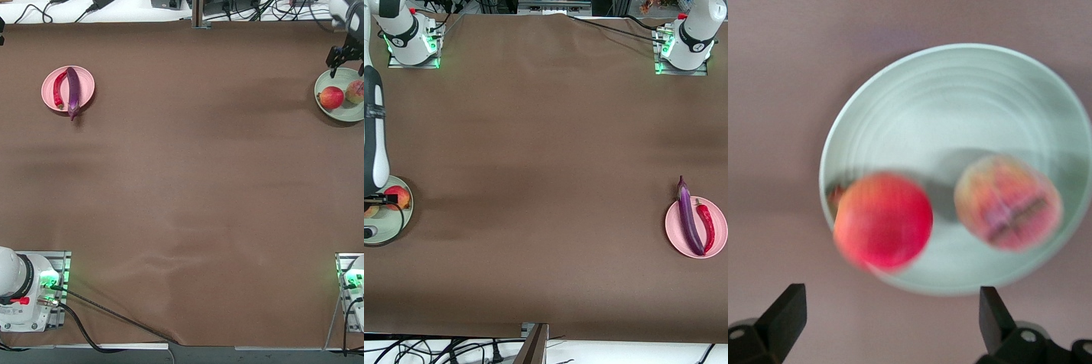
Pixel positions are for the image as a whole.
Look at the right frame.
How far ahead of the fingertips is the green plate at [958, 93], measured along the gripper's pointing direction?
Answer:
0.086 m
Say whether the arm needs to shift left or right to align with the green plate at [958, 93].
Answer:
right
